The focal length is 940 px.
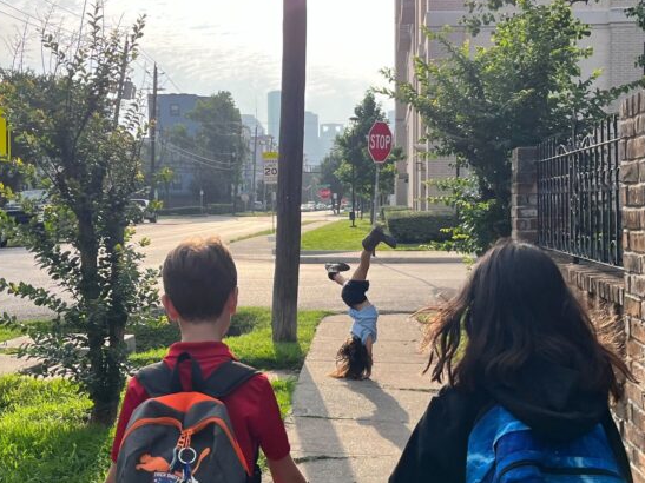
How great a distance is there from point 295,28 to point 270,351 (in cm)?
324

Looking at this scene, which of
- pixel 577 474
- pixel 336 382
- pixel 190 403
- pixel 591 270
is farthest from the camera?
pixel 336 382

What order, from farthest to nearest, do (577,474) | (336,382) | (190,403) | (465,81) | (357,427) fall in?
1. (465,81)
2. (336,382)
3. (357,427)
4. (190,403)
5. (577,474)

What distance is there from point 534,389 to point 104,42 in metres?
4.86

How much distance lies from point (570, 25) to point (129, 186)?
6320 mm

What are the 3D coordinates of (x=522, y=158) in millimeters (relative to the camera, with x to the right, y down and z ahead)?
(1601, -662, 7517)

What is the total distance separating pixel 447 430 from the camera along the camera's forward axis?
2.26 m

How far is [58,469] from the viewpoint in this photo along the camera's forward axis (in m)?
5.26

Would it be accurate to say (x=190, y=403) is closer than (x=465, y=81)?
Yes

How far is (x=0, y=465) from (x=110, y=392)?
106 centimetres

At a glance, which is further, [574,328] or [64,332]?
[64,332]

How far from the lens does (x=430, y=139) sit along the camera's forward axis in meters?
10.8

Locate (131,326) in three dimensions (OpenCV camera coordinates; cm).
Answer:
(-128, 58, 634)

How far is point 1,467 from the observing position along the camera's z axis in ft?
17.3

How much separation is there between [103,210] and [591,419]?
455cm

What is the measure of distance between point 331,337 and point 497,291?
25.8 feet

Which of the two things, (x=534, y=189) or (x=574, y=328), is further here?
(x=534, y=189)

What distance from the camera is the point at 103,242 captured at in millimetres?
6209

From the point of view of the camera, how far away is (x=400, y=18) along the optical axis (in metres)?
56.7

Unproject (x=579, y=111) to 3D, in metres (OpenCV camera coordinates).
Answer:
(2.84, -1.44, 10.41)

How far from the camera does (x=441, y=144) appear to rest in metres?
10.7

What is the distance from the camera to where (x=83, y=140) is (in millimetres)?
6210

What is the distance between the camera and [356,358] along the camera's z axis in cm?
784
